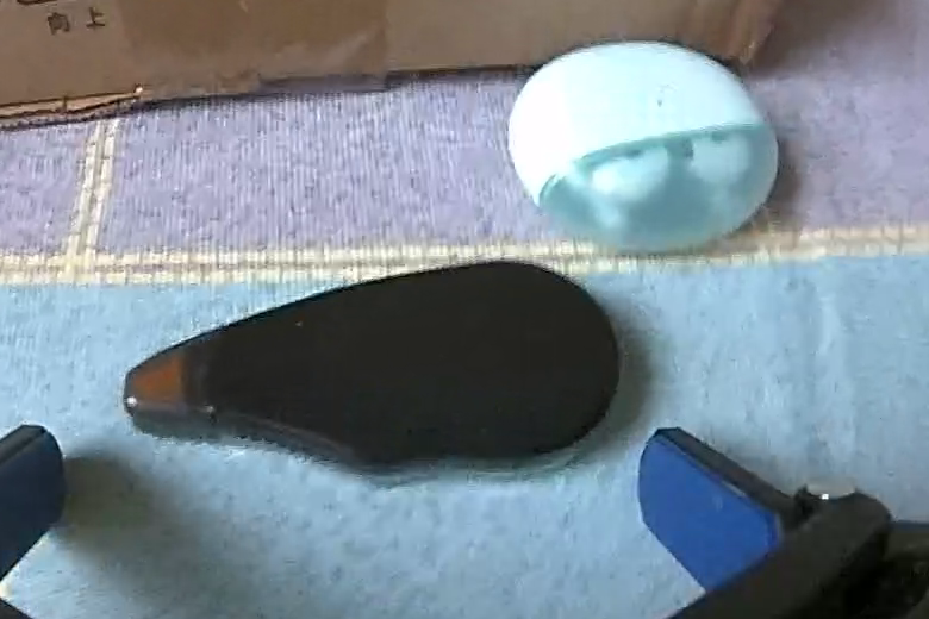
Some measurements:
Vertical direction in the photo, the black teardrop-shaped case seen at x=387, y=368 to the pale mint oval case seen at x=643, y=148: up.
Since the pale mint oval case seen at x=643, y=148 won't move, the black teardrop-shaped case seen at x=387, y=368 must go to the right in the image to meet it.
